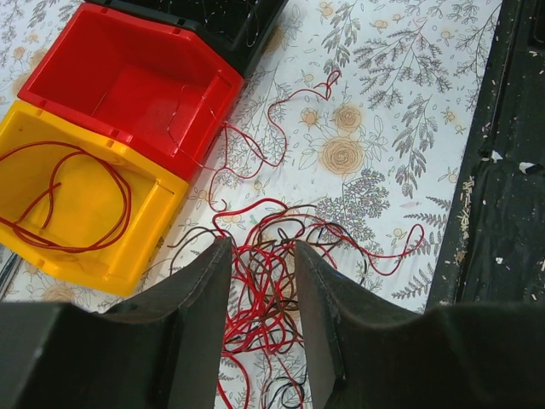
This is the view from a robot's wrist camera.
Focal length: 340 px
What's the length of the vector from the point at [163, 234] to the point at [249, 204], in mm? A rough figure will do.

94 mm.

Of the point at [109, 141] and the point at [249, 204], which lies nearer to the camera?

The point at [109, 141].

Say how far the point at [14, 336] is from the point at [285, 379]. Use mm. A rough figure will do.

292 mm.

Can you tell me which is farther away, the point at [285, 379] or the point at [163, 234]?

The point at [163, 234].

